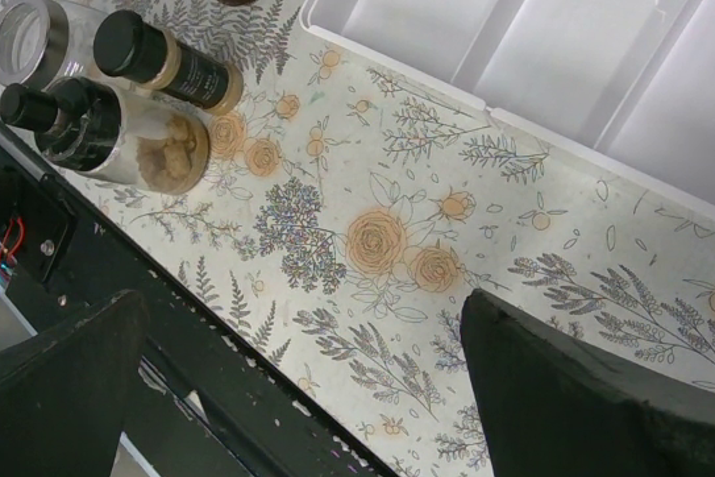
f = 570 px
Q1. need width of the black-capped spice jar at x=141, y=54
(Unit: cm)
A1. approx. 3.5 cm

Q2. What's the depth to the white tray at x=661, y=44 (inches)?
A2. approx. 10.9 in

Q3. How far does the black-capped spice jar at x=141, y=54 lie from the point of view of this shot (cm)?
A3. approx. 33.5 cm

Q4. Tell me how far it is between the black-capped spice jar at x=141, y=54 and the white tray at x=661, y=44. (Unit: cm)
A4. approx. 27.7 cm

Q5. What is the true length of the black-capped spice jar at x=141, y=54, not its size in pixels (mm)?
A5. approx. 108 mm

